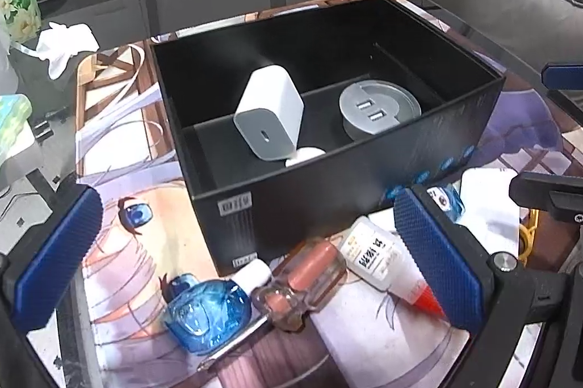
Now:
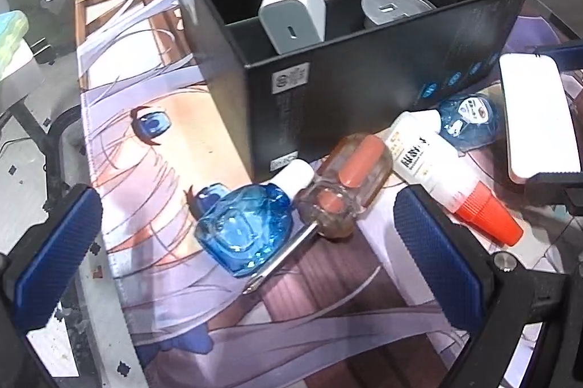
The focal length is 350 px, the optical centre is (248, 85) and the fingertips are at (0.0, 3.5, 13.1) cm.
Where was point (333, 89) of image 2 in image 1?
[288, 202]
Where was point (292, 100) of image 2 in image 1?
[242, 217]
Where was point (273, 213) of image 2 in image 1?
[231, 305]
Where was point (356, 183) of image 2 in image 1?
[303, 287]
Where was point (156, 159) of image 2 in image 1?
[137, 247]
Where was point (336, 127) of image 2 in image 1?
[295, 231]
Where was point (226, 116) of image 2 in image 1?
[197, 217]
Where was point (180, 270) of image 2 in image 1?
[150, 344]
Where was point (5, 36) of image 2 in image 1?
[10, 119]
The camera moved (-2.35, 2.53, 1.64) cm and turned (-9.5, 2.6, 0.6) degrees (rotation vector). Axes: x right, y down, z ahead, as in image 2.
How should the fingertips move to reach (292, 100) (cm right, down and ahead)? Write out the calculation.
Same point in image 1: (242, 217)
Lens distortion: small
Corrected for the turn = (242, 217) rotated by (9.5, -2.6, -0.6) degrees = (228, 154)
Shift in x = 228 − 292 = -64 px
Pixels from centre = 228 − 248 = -20 px
Depth = (focal length × move right − pixels from centre × move ahead) ÷ shift = (350 × (-2.35) − (-20) × 1.64) ÷ (-64) = (-822.5 − (-32.8)) ÷ (-64) = -789.7 ÷ (-64) = 12.3 cm
Right of the camera = (x − centre x) × depth ÷ focal length = (292 − 248) × 12.3 ÷ 350 = 1.5 cm
Down from the camera = (y − centre y) × depth ÷ focal length = (100 − 85) × 12.3 ÷ 350 = 0.5 cm
Offset = (right, down, depth) − fingertips = (1.5, 0.5, 12.3) − (0.0, 3.5, 13.1) = (1.5, -3.0, -0.8) cm
Is that point where the fingertips would close? no
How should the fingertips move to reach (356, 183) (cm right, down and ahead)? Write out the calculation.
Same point in image 1: (303, 287)
Lens distortion: large, but it mostly cancels out here
Corrected for the turn = (303, 287) rotated by (9.5, -2.6, -0.6) degrees = (285, 214)
Shift in x = 285 − 356 = -71 px
Pixels from centre = 285 − 248 = 37 px
Depth = (focal length × move right − pixels from centre × move ahead) ÷ shift = (350 × (-2.35) − 37 × 1.64) ÷ (-71) = (-822.5 − 60.68) ÷ (-71) = -883.18 ÷ (-71) = 12.4 cm
Right of the camera ≈ 4.1 cm
Down from the camera ≈ 3.7 cm
Offset = (right, down, depth) − fingertips = (4.1, 3.7, 12.4) − (0.0, 3.5, 13.1) = (4.1, 0.2, -0.7) cm
Is that point where the fingertips would close? maybe
